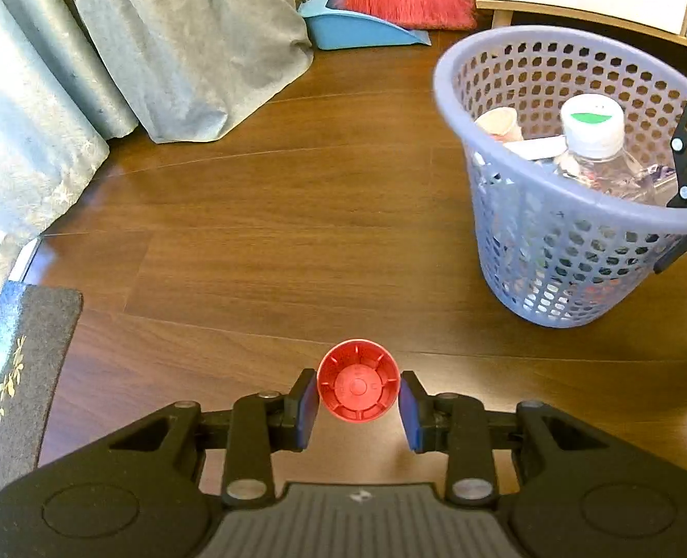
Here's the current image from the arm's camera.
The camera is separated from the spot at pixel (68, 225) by 0.627 m.
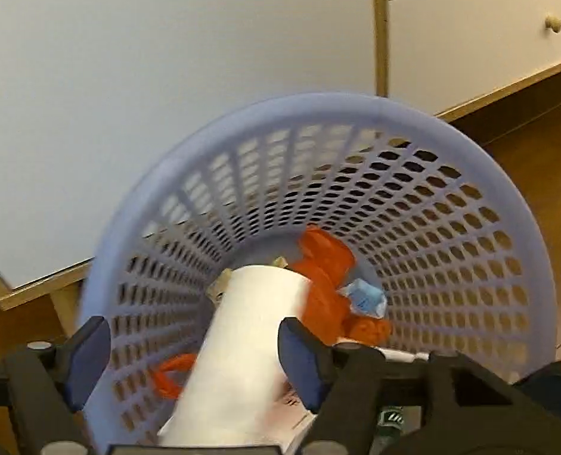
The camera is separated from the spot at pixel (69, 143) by 0.330 m.
